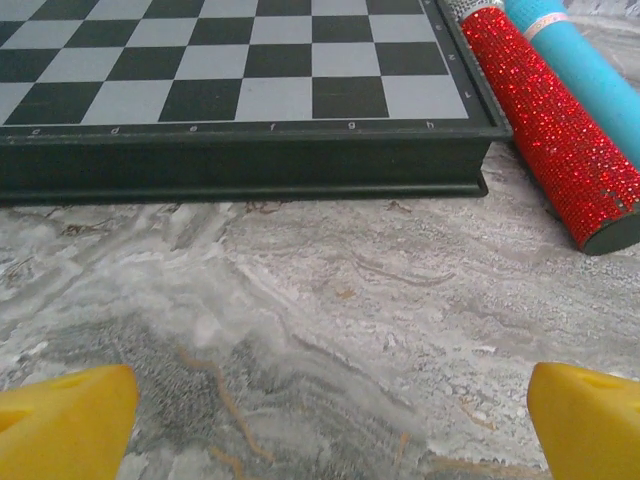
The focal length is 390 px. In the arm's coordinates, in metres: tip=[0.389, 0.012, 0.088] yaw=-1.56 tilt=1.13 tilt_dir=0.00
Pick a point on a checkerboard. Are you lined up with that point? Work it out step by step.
Checkerboard: pixel (230, 65)
Spot straight below the gripper: (328, 451)
Offset right in the picture ~ -0.059 m
Offset up in the picture ~ 0.198 m
Picture right, in the arm's axes = (cos(yaw), sin(yaw)) = (cos(-1.56), sin(-1.56)) = (0.011, -1.000)
Picture up, in the arm's axes = (-sin(yaw), cos(yaw)) = (1.000, 0.011)
Move = offset right * picture right + offset up * picture up = -0.059 * (0.011, -1.000) + 0.198 * (1.000, 0.011) = (0.197, 0.061) m
New position = tip + move = (0.389, 0.012) + (0.197, 0.061) = (0.586, 0.073) m
Distance to move = sqrt(0.197**2 + 0.061**2) = 0.206 m
Lined up (within 0.02 m)? 0.206 >= 0.02, so no
